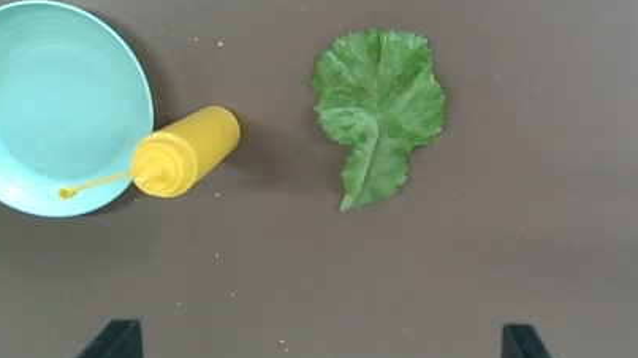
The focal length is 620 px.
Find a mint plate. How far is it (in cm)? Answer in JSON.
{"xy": [40, 105], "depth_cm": 57.2}
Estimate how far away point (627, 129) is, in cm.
55.5
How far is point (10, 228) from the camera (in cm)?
59.9
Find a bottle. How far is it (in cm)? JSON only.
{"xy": [184, 152], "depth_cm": 43.0}
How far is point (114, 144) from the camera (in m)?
0.57
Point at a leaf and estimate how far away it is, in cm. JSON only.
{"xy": [377, 110], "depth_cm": 55.1}
